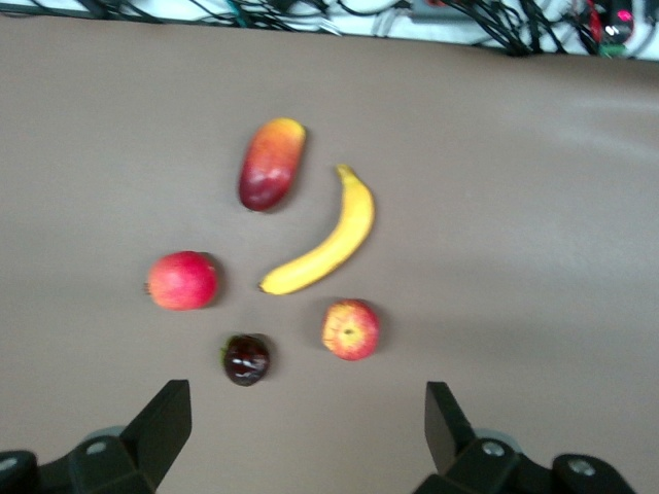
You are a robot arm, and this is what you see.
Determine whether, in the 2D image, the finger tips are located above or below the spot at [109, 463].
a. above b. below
a. above
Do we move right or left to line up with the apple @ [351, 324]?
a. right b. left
a. right
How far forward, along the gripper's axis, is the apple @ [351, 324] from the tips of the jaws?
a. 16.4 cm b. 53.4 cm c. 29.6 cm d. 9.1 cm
c. 29.6 cm
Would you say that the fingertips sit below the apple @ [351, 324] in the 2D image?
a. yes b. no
a. yes
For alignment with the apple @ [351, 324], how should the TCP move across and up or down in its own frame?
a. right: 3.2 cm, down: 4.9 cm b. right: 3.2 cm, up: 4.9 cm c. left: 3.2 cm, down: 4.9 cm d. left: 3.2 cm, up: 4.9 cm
a. right: 3.2 cm, down: 4.9 cm
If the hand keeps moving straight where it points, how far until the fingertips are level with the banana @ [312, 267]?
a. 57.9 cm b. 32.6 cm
b. 32.6 cm
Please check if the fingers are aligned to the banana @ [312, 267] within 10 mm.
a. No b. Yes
a. No
